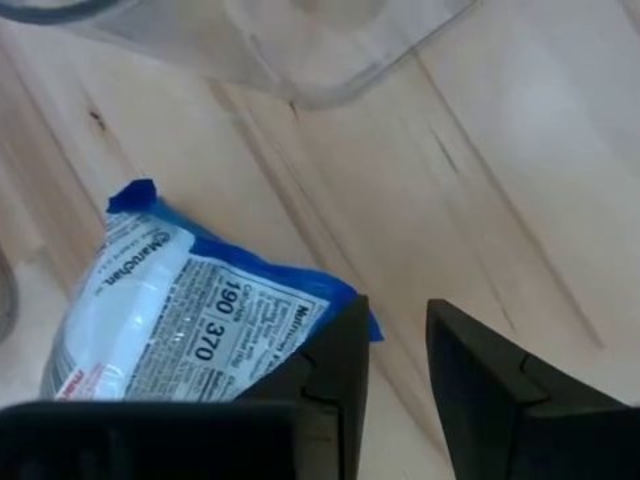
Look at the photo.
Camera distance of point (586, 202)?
roughly 13.8 centimetres
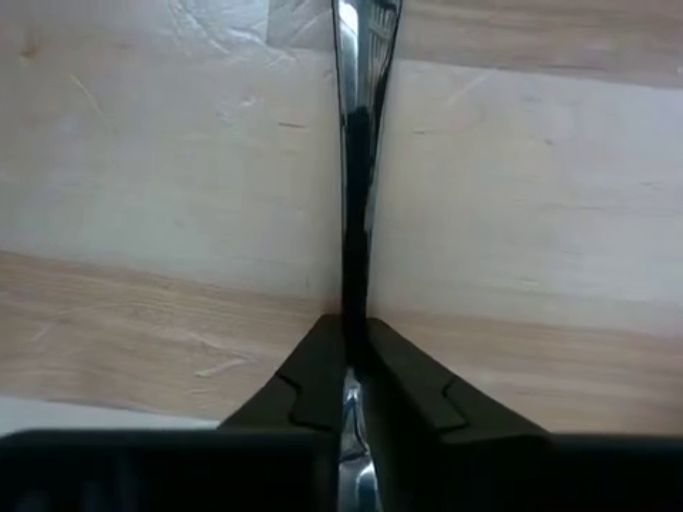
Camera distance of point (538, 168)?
roughly 10.4 centimetres
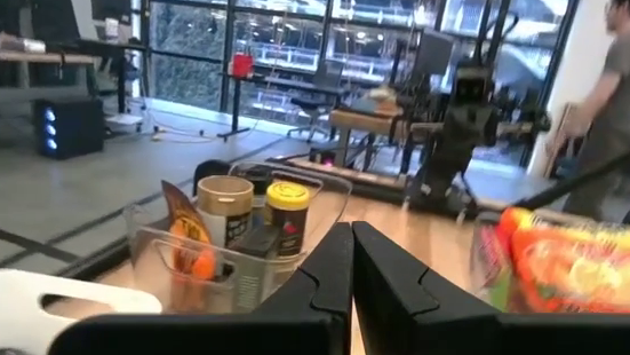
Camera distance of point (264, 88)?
roughly 467.4 centimetres
